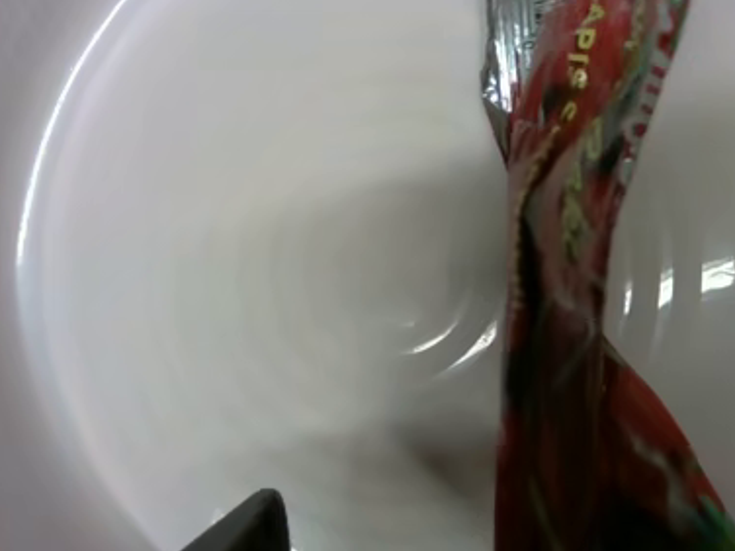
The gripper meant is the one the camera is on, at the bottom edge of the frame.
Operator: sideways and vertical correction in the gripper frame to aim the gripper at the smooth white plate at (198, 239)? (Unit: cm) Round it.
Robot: left 5 and up 3
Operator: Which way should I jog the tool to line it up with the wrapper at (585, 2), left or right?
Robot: right
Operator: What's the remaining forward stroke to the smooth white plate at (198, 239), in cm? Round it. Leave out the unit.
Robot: 5
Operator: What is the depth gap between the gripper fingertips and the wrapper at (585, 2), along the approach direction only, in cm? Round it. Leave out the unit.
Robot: 3
